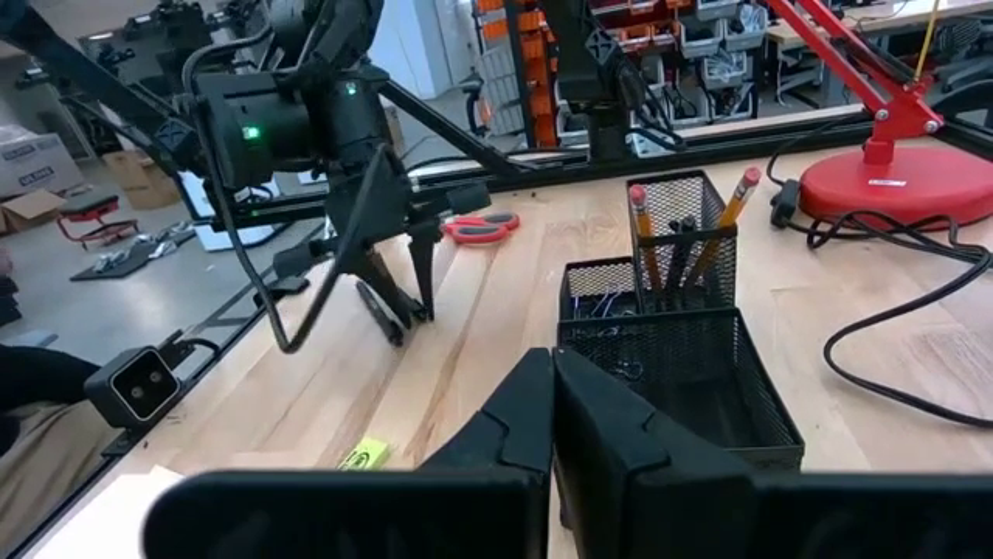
Query: Please estimate the fingertips' distance from the organizer @ (685, 196). In cm, please. Number only.
Result: 26.3
